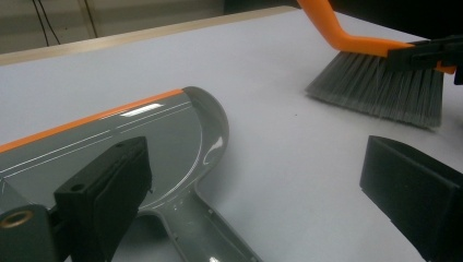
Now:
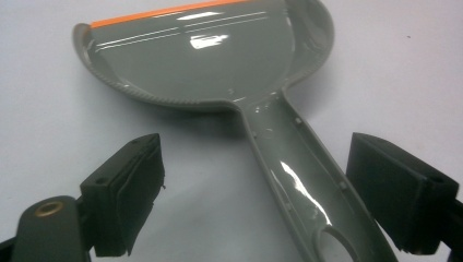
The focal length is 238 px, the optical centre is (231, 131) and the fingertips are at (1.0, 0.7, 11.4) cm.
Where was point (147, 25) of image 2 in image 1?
[68, 136]
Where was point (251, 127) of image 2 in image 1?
[171, 230]
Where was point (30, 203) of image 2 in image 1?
out of view
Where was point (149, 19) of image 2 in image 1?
[69, 130]
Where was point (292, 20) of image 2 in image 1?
[197, 111]
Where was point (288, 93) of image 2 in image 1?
[199, 188]
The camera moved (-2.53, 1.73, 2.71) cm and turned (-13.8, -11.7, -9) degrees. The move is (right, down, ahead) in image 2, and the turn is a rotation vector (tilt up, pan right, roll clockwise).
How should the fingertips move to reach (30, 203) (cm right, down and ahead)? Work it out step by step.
Match in image 1: out of view, so can't triangulate
Depth by eye ≈ 12.3 cm
Right of the camera ≈ -10.6 cm
Down from the camera ≈ 3.8 cm
From the fingertips = (right, down, depth) - fingertips = (-10.6, 3.8, 12.3) - (1.0, 0.7, 11.4) = (-11.6, 3.1, 0.9) cm
Would closing now pinch that exact spot? no
